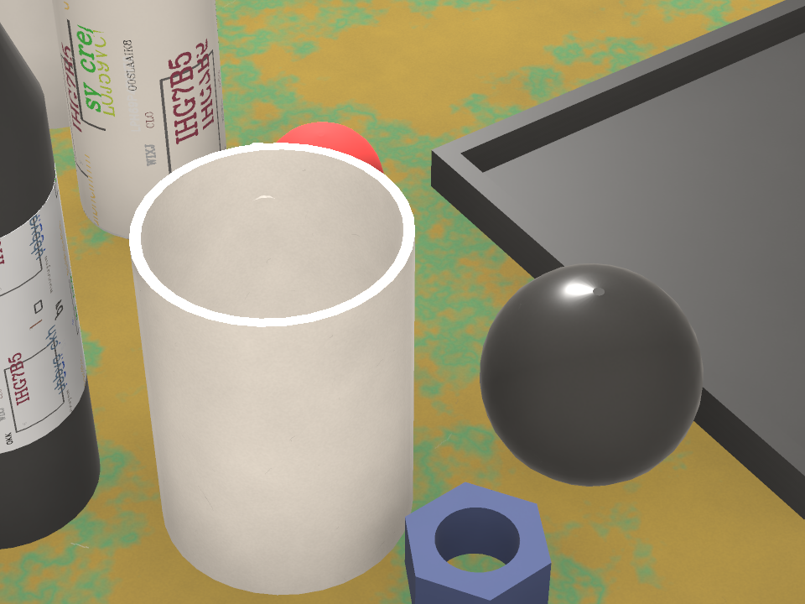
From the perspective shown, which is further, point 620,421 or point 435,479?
point 435,479

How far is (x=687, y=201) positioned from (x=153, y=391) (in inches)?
9.41

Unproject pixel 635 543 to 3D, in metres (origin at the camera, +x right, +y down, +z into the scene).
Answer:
(0.069, 0.072, 0.565)

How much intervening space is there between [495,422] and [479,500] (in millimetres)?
25

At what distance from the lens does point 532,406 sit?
0.544 m

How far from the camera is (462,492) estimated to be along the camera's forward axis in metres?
0.552

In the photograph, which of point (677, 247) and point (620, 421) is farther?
point (677, 247)

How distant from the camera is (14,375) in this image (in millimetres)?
520

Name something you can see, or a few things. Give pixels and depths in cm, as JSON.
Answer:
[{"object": "ball", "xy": [591, 374], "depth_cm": 53.7}]

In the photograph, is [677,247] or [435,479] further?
[677,247]

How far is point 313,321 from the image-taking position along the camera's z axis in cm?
48.0

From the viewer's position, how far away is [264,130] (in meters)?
0.715

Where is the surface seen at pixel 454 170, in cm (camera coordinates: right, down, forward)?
(1.8, -4.6, 67.1)

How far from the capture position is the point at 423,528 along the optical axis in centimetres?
54.2

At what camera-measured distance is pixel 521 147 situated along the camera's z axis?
0.696 m

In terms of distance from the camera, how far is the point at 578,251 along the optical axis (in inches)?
25.94

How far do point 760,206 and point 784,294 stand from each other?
4.7 centimetres

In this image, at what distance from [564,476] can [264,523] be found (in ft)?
0.299
